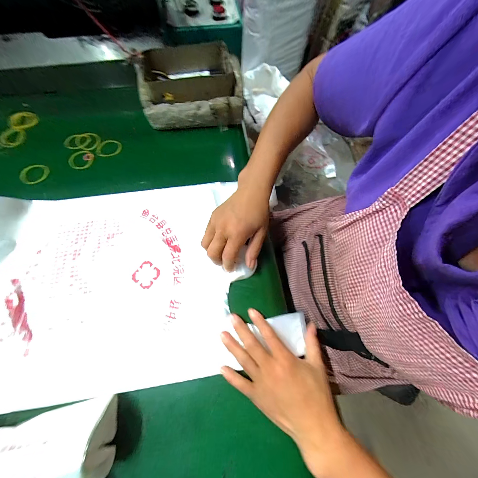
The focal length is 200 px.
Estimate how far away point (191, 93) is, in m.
0.383
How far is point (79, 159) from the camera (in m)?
0.390
